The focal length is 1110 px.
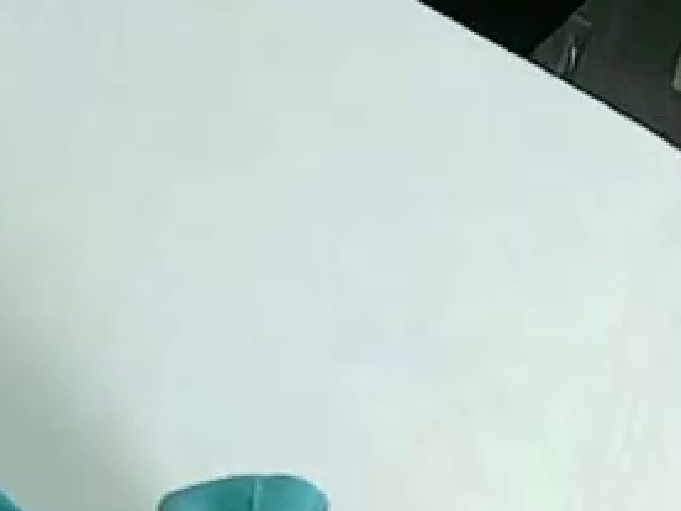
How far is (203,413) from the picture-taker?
12.09 inches

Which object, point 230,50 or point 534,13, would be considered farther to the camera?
point 534,13

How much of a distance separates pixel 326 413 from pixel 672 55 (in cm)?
118.9

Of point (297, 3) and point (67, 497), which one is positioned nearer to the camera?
point (67, 497)

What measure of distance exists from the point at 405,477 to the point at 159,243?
9.9 cm

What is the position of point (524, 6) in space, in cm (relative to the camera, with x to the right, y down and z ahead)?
(17.3, -23.3, 109.2)

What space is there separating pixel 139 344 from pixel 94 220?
0.127 ft

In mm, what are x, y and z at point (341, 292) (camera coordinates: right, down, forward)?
(0, 11, 334)

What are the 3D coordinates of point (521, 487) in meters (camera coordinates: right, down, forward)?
(0.054, 0.069, 0.326)

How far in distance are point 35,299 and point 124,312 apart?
0.024m

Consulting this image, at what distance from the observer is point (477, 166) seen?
0.366m

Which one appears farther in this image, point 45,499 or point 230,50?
point 230,50

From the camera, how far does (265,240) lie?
1.094 ft

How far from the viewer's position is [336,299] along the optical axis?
333 millimetres

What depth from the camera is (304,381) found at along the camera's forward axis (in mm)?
320

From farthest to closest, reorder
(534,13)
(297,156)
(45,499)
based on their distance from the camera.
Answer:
(534,13), (297,156), (45,499)

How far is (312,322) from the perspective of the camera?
12.89 inches

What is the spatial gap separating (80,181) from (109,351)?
2.05 inches

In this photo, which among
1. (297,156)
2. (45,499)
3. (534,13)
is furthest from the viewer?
(534,13)

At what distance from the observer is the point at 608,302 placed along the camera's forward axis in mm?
360

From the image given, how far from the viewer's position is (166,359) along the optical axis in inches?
12.21

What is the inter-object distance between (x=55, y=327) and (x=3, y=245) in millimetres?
27

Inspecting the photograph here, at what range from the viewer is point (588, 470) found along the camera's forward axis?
33.4 centimetres
